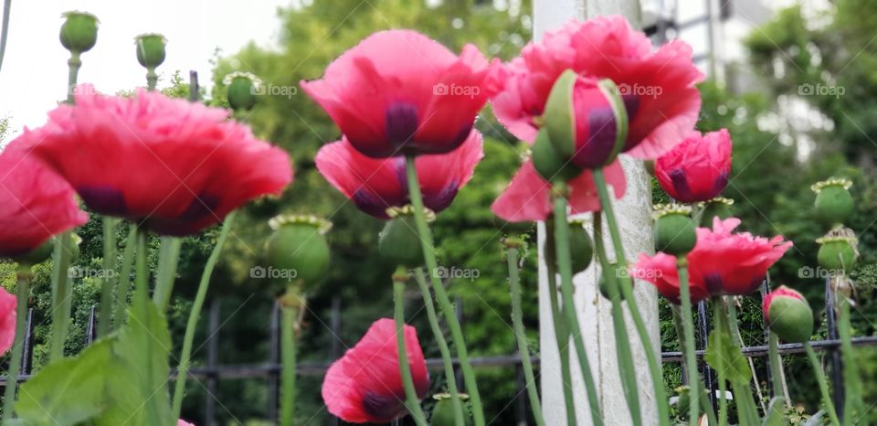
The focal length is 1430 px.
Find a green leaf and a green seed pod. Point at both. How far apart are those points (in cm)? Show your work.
Green leaf: at (727, 357), depth ~ 68.5 cm
Green seed pod: at (299, 249), depth ~ 52.7 cm
Offset in the image plane ~ 19.8 cm
Depth offset = 68.5 - 52.7 = 15.8 cm
Straight-line distance = sqrt(offset in the image plane**2 + depth offset**2) = sqrt(19.8**2 + 15.8**2) = 25.3 cm
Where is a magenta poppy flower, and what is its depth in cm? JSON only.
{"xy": [158, 159], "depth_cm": 54.2}
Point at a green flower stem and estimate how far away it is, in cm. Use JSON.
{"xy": [196, 315], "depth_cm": 64.0}
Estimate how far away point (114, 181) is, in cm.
55.1
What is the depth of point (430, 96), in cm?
59.4
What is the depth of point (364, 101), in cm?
59.0
